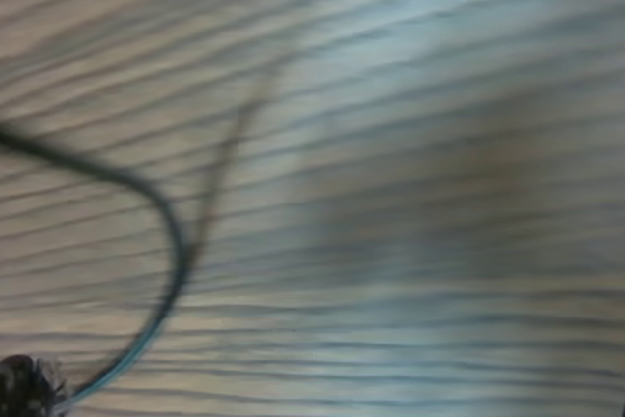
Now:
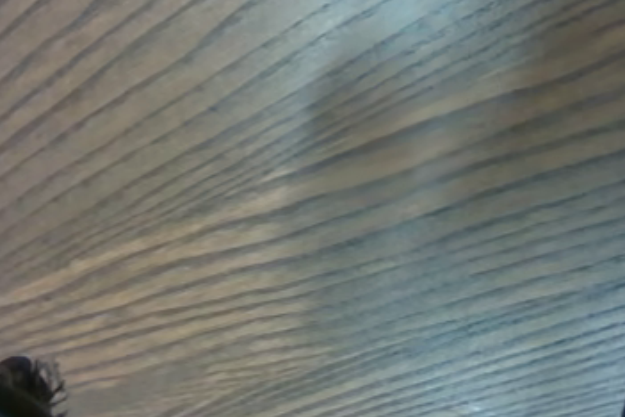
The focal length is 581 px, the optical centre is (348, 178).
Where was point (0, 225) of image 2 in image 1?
[304, 215]
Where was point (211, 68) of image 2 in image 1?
out of view
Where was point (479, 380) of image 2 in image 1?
out of view
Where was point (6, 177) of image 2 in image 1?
[343, 165]
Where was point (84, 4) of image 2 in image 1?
[554, 18]
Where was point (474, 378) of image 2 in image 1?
out of view
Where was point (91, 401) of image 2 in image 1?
out of view
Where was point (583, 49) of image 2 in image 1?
out of view
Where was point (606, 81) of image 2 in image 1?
out of view
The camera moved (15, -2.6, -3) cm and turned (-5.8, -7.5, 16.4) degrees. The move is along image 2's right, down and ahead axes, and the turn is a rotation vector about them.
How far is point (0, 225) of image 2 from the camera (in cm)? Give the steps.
Same point in image 1: (304, 215)
Lens distortion: small
Corrected for the turn = (304, 215) rotated by (5.8, 7.5, -16.4) degrees = (383, 157)
Parallax in x = 383 − 0 = 383 px
Pixels from centre = 383 − 348 = 35 px
Depth = (focal length × move right − pixels from centre × move ahead) / parallax = (581 × 15 − 35 × (-3)) / 383 = (8715 − (-105)) / 383 = 8820 / 383 = 23.0 cm
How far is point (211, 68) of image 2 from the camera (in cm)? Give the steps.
Same point in image 1: out of view, so can't triangulate
Estimated depth ≈ 18.4 cm
